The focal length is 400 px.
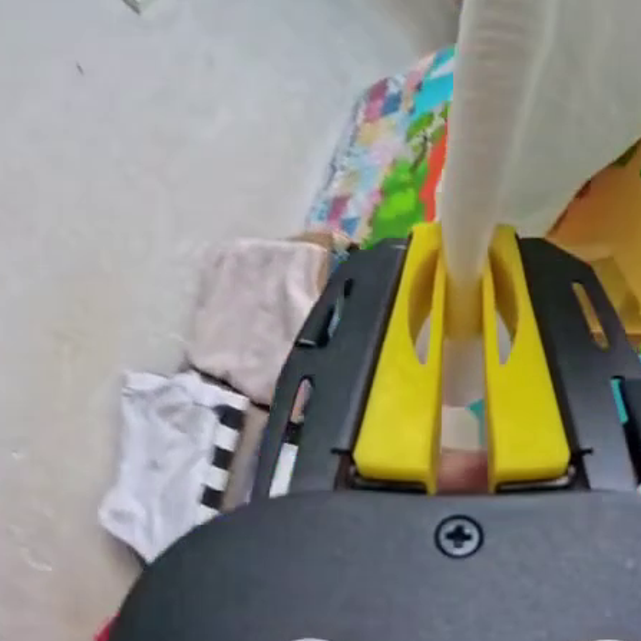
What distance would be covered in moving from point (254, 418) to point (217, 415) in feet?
0.287

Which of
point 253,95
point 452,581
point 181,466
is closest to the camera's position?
point 452,581

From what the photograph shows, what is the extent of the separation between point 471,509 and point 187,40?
1426mm

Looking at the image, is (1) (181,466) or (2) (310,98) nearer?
(1) (181,466)

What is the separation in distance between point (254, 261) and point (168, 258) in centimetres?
28.5

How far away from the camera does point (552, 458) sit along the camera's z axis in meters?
0.060

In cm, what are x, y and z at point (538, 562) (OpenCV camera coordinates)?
(2.5, 3.4, 4.5)

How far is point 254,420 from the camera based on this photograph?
0.931 meters

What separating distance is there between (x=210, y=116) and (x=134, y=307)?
23.74 inches

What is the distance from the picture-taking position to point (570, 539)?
45 mm

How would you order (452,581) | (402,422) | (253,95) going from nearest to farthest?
(452,581) < (402,422) < (253,95)

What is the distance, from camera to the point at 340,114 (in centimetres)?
144.1

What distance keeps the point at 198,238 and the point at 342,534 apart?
4.090ft

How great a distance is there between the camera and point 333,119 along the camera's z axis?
56.12 inches

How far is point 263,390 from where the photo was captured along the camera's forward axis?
931 mm

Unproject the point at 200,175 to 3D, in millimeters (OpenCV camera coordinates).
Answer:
(-386, -408, 1191)

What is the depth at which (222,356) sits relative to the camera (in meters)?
1.060

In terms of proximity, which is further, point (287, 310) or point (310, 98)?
point (310, 98)

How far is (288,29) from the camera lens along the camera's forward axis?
1258 millimetres

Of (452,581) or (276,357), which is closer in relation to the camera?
(452,581)

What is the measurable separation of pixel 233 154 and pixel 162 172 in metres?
0.238

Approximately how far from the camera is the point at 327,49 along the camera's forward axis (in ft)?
4.465

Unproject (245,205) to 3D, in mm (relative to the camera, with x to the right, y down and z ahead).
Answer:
(-251, -350, 1288)
